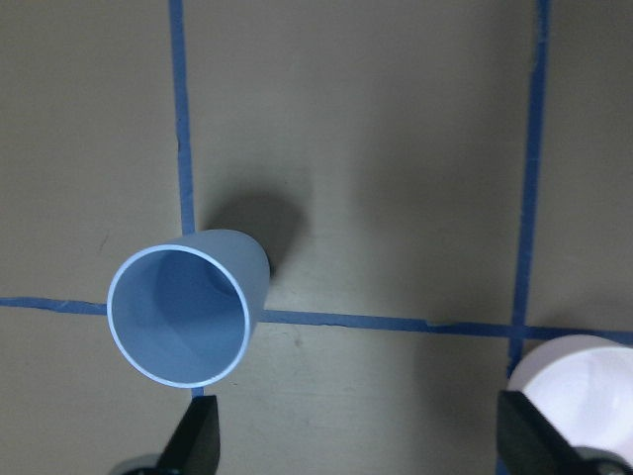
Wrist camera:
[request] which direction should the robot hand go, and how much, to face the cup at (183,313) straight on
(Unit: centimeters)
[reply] 9.1 cm left / 0.3 cm up.
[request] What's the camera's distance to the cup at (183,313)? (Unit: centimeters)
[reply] Roughly 26.4 cm.
